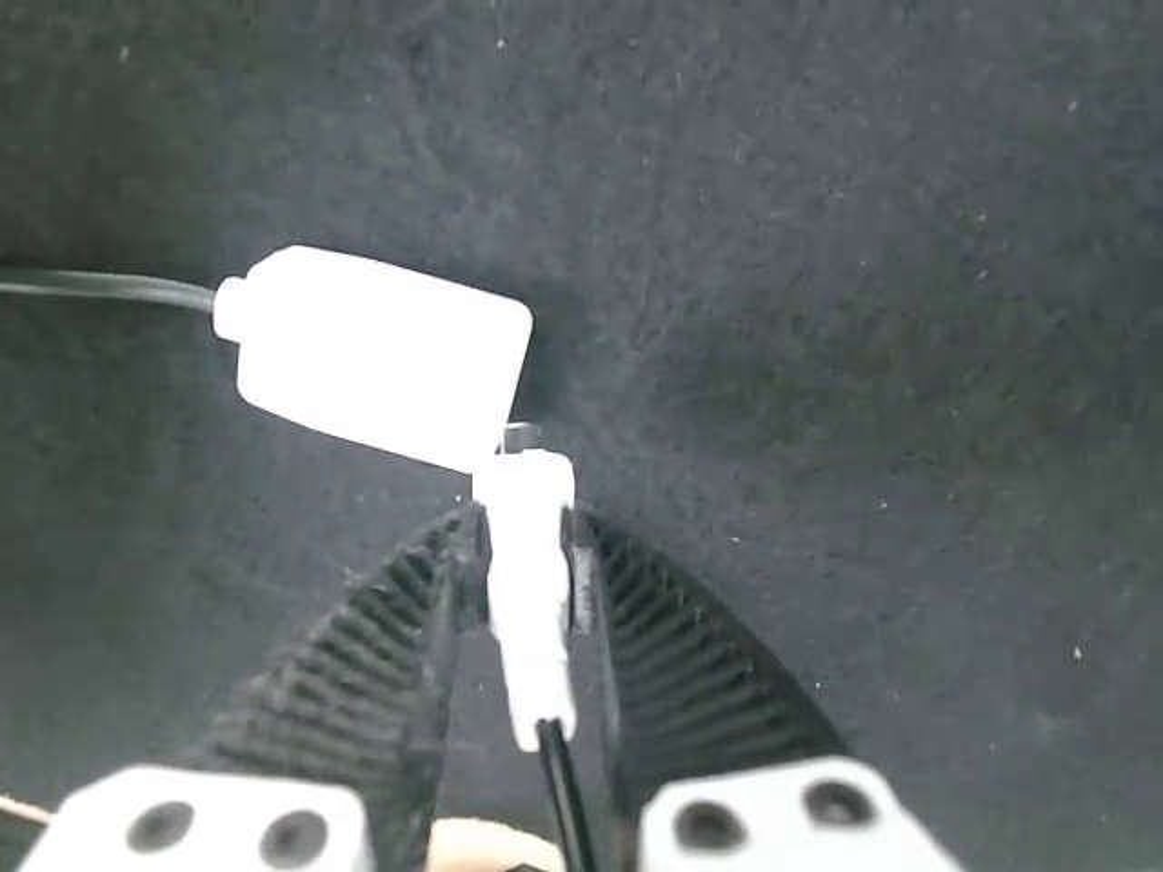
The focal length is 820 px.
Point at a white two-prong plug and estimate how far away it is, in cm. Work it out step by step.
Position in the image: (524, 589)
Edge pixels: (488, 600), (572, 600)
Size in pixels = 572 − 488 = 84 px
Real size ≈ 1.2 cm
Distance = focal length × real size / size in pixels = 820 × 1.2 / 84 = 11.7 cm
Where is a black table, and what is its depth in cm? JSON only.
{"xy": [873, 273], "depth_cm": 15.1}
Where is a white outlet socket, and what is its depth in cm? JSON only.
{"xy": [378, 355], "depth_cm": 14.1}
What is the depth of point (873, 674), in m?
0.189
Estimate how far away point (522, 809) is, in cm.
21.3
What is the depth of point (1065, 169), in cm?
14.2
